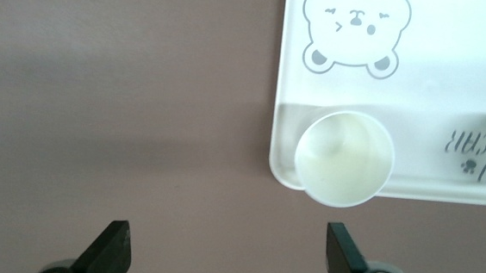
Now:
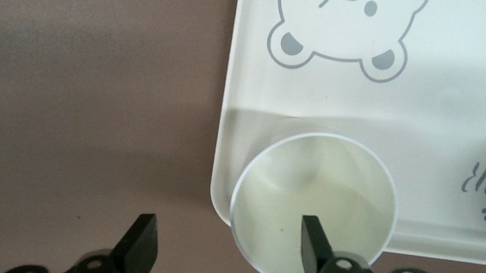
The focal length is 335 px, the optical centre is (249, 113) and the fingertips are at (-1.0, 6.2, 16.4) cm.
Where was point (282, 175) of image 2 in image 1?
[318, 147]
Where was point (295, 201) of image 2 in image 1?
[329, 163]
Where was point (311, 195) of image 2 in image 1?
[339, 160]
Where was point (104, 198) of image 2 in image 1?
[195, 172]
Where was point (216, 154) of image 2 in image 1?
[273, 136]
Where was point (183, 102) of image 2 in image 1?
[247, 101]
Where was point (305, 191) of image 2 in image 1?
[335, 157]
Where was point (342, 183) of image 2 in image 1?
[359, 150]
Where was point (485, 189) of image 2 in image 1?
[462, 149]
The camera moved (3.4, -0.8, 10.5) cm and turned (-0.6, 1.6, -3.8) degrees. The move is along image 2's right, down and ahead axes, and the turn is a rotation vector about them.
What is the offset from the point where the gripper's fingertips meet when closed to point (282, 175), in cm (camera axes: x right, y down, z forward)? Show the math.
In image 1: (318, 147)
Lens distortion: small
With the camera's turn undone = (318, 147) rotated by (0.6, -1.6, 3.8) degrees = (306, 147)
Parallax in y = 147 - 175 = -28 px
Pixels from centre = 147 - 113 = 34 px
Depth = (focal length * move down - pixels from centre * move ahead) / parallax = (335 * (-0.8) - 34 * 10.5) / (-28) = (-268 - 357) / (-28) = -625 / (-28) = 22.3 cm
Right of the camera = (x - centre x) * depth / focal length = (282 - 249) * 22.3 / 335 = 2.2 cm
Down from the camera = (y - centre y) * depth / focal length = (175 - 113) * 22.3 / 335 = 4.1 cm
Offset = (right, down, depth) - fingertips = (2.2, 4.1, 22.3) - (-1.0, 6.2, 16.4) = (3.2, -2.1, 5.9) cm
Would the fingertips close on that exact spot? no
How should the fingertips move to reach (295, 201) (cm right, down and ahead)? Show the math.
In image 1: (329, 163)
Lens distortion: small
With the camera's turn undone = (329, 163) rotated by (0.6, -1.6, 3.8) degrees = (316, 164)
Parallax in y = 164 - 201 = -37 px
Pixels from centre = 164 - 113 = 51 px
Depth = (focal length * move down - pixels from centre * move ahead) / parallax = (335 * (-0.8) - 51 * 10.5) / (-37) = (-268 - 535.5) / (-37) = -803.5 / (-37) = 21.7 cm
Right of the camera = (x - centre x) * depth / focal length = (295 - 249) * 21.7 / 335 = 3.0 cm
Down from the camera = (y - centre y) * depth / focal length = (201 - 113) * 21.7 / 335 = 5.7 cm
Offset = (right, down, depth) - fingertips = (3.0, 5.7, 21.7) - (-1.0, 6.2, 16.4) = (4.0, -0.5, 5.3) cm
Would the fingertips close on that exact spot? no
